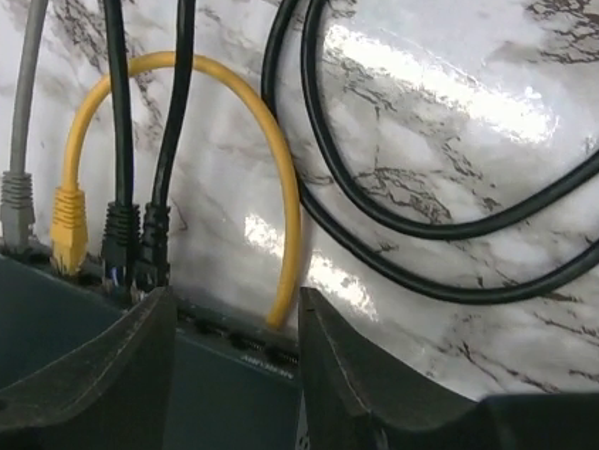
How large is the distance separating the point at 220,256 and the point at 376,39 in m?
0.099

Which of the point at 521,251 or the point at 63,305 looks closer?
the point at 521,251

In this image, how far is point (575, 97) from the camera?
0.163 metres

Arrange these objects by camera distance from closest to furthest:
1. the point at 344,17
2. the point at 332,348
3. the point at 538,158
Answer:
the point at 332,348, the point at 538,158, the point at 344,17

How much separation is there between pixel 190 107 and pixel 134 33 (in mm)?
43

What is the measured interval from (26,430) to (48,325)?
0.601 feet

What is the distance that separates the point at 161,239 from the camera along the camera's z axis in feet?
0.667

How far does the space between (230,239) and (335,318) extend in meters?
0.106

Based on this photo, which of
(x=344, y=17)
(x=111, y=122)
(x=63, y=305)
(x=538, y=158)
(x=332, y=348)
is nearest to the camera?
(x=332, y=348)

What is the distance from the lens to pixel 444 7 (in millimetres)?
176

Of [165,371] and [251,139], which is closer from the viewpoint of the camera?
[165,371]

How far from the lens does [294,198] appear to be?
19.3cm

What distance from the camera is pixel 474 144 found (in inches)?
6.90

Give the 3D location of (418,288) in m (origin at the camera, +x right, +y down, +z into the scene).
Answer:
(0.038, 0.020, 0.182)

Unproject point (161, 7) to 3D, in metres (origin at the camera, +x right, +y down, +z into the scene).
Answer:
(-0.056, -0.088, 0.222)

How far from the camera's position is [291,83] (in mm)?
200

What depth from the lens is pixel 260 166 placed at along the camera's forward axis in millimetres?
208

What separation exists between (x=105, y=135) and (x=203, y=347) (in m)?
0.111

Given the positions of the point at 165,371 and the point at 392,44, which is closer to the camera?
the point at 165,371

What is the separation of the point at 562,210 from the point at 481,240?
2.4 cm

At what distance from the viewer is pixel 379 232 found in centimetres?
19.1

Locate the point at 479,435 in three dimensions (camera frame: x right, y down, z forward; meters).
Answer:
(0.012, 0.014, 0.037)

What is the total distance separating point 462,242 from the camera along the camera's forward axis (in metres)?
0.179
